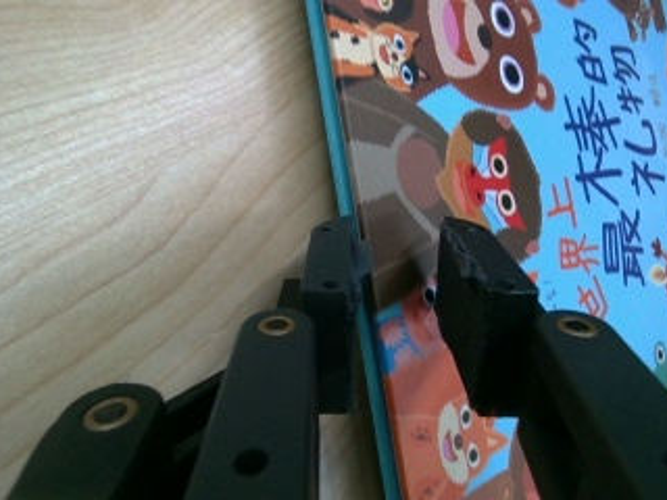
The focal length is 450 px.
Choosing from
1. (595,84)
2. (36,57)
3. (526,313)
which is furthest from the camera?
(595,84)

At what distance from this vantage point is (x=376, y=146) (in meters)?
0.10

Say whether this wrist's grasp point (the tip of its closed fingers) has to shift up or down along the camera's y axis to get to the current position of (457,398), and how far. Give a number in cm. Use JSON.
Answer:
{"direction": "down", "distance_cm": 3.4}

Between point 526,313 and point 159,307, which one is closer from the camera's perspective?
point 526,313

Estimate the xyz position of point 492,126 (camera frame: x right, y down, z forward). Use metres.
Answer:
(0.049, -0.038, 0.136)

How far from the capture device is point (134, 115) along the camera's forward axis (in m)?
0.10

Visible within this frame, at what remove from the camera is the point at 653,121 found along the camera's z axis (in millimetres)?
190

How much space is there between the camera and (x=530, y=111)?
0.15m

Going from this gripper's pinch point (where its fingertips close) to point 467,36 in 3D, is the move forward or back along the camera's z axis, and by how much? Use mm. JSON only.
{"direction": "forward", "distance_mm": 27}

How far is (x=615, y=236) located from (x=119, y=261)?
6.55 inches

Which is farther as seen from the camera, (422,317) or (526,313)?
(422,317)

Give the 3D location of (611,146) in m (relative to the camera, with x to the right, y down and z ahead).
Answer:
(0.109, -0.040, 0.172)

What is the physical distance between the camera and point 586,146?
164 mm

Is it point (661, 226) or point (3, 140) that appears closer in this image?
point (3, 140)

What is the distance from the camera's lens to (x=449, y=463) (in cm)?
10.2

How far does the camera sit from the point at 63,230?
92 mm

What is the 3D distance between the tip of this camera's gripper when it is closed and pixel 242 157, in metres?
0.04

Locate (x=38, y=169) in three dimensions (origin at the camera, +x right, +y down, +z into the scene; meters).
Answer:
(-0.058, -0.016, 0.091)

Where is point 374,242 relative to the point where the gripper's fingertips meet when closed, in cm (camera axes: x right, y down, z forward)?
(-0.5, -0.4, -1.0)

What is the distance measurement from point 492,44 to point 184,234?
115 mm

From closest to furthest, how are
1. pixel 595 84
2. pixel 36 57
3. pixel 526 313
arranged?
1. pixel 526 313
2. pixel 36 57
3. pixel 595 84

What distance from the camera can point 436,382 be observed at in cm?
10.4

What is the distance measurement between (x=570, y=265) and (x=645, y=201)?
0.06 m

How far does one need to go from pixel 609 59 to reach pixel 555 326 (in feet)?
0.53

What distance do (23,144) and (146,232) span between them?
0.03 meters

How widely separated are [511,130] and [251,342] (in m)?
0.11

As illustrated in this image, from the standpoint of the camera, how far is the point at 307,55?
0.401 ft
